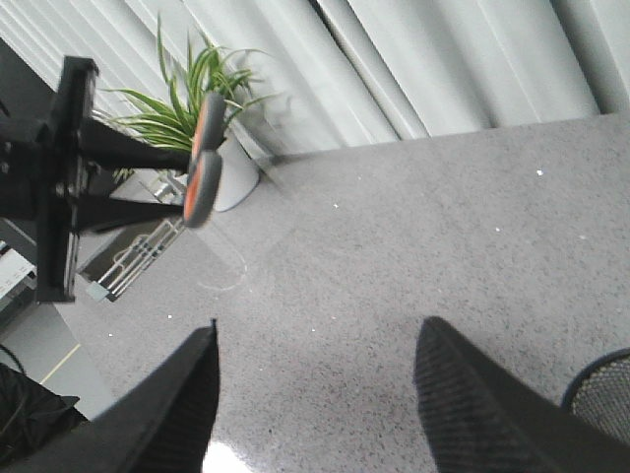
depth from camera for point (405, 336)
~51.5 cm.
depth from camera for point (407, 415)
~44.4 cm.
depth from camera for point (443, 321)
~10.8 cm.
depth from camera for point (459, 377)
~8.7 cm.
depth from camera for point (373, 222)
~72.7 cm.
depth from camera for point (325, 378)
~54.3 cm.
